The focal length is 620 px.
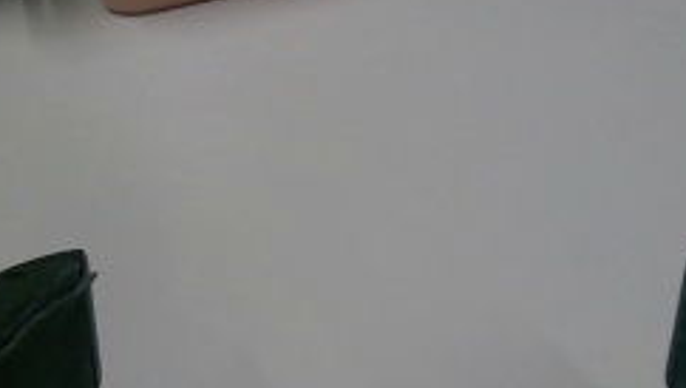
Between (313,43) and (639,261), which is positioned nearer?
(639,261)

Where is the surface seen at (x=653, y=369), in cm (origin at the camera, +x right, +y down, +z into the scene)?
(9.2, 5.2, 18.2)

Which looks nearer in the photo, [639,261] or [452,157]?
[639,261]

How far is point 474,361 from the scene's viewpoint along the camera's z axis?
0.189m

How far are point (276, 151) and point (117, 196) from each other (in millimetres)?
74

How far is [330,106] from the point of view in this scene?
0.322m

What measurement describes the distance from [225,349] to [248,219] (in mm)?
66

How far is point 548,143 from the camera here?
0.285m

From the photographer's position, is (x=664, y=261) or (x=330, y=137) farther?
(x=330, y=137)

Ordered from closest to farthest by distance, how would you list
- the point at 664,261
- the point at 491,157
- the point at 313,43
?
the point at 664,261 → the point at 491,157 → the point at 313,43

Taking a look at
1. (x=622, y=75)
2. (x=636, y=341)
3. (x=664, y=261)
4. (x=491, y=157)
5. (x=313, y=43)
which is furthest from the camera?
(x=313, y=43)

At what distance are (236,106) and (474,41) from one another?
0.495 ft

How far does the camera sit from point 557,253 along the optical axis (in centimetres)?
22.5

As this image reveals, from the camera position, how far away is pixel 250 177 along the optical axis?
274 mm

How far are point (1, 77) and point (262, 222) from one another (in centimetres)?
22.1

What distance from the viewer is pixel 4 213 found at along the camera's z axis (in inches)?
10.16

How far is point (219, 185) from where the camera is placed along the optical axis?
0.883 feet

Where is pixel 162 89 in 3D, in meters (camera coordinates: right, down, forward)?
(-0.101, -0.058, 0.345)

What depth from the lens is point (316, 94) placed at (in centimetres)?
33.2

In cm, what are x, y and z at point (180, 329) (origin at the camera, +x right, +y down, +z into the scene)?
(-5.5, 4.6, 20.4)

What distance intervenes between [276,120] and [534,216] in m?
0.136

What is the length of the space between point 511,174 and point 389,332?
10.3 centimetres

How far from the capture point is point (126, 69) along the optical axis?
1.204 ft
